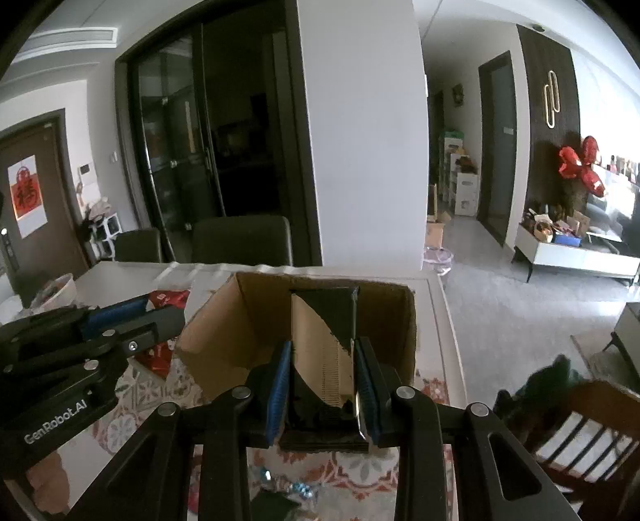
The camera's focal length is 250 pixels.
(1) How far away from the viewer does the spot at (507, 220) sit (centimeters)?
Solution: Approximately 213.5 cm
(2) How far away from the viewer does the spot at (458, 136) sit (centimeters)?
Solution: Approximately 313.4 cm
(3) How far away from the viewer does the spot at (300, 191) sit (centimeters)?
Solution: Approximately 146.4 cm
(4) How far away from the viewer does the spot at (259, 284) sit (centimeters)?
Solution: Approximately 33.2 cm
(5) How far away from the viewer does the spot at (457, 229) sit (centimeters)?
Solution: Approximately 266.1 cm
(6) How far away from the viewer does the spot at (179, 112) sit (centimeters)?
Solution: Approximately 134.6 cm
